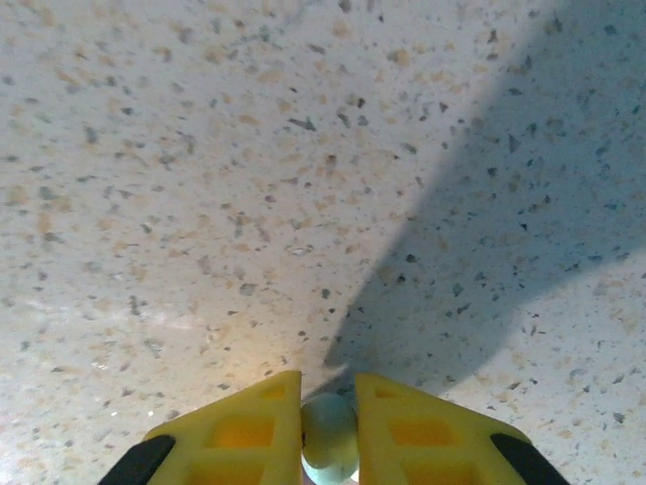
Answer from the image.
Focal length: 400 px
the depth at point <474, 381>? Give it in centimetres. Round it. about 10 centimetres
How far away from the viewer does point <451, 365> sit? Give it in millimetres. about 100 millimetres
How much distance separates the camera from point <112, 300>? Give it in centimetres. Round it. about 9 centimetres
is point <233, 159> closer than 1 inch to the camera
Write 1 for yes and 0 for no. 0
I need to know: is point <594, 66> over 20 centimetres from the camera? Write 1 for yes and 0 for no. 0
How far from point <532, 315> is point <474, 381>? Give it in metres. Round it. about 0.02 metres
